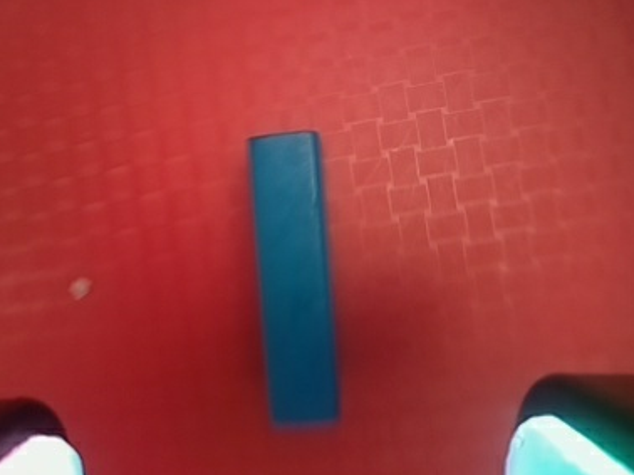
Query: how about the block seen at (296, 279), is it farther than 55 mm from the camera
(Y/N)
Result: Y.
Query: How distant is pixel (396, 34) from the block seen at (296, 279), in mm?
Result: 70
Query: From this vantage point, how far off is pixel (160, 193), in mm?
Result: 142
Query: Q: distance between pixel (421, 153) and pixel (294, 42), in mm?
Result: 43
Query: For this image, determine the depth of pixel (396, 34). Report lengths in mm.
Result: 142
